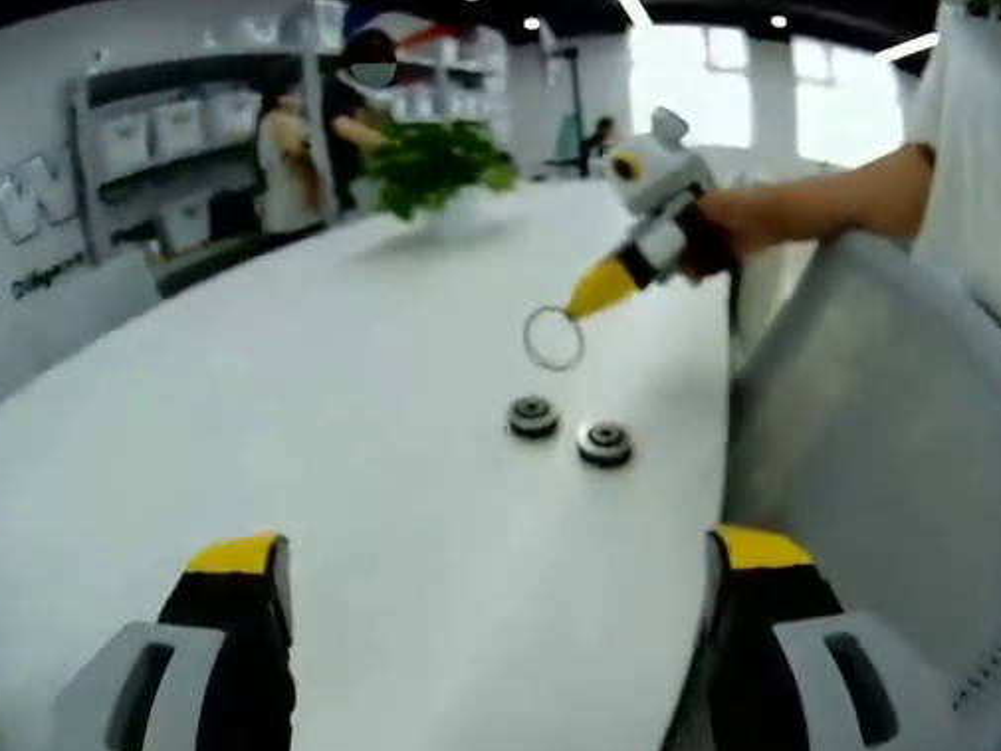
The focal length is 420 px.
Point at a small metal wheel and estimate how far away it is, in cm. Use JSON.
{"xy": [530, 419], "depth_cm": 33.8}
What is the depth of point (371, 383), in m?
0.440
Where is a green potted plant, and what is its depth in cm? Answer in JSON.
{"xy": [425, 163], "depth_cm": 82.5}
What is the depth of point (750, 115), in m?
3.627
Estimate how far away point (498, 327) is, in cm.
53.3
